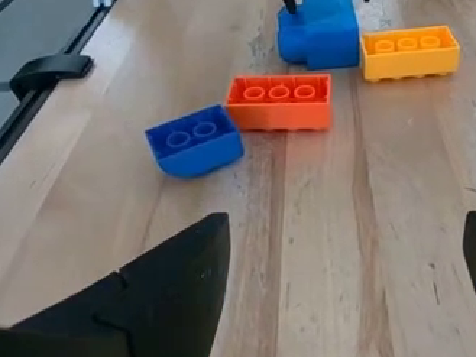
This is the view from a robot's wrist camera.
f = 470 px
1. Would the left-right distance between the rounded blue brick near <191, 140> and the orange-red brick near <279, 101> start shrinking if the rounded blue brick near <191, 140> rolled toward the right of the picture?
yes
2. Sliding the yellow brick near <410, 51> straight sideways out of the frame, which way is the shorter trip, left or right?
right
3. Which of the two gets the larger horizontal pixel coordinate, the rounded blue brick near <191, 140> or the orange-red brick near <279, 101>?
the orange-red brick
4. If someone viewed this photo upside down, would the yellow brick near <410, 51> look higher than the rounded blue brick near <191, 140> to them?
no
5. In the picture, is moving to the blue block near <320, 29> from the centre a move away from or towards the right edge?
towards
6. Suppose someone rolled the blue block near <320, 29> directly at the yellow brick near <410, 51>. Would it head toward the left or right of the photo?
right
